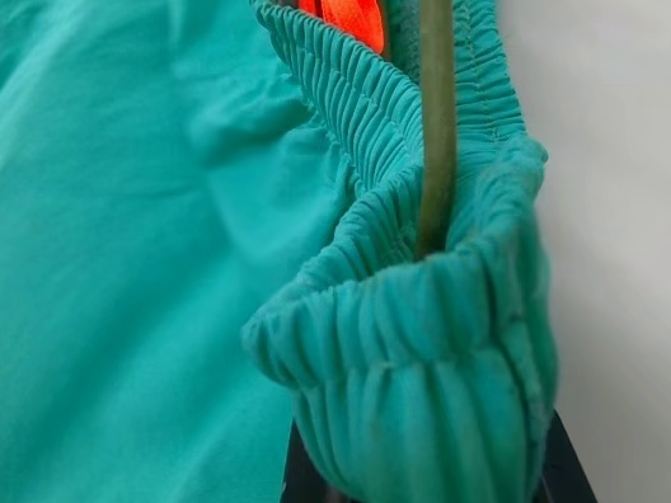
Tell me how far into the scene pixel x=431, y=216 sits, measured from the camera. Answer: approximately 6.8cm
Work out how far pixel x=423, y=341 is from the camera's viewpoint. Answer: approximately 6.0cm
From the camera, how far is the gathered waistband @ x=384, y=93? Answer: approximately 10.3cm
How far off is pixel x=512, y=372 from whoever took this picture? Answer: approximately 6.4cm
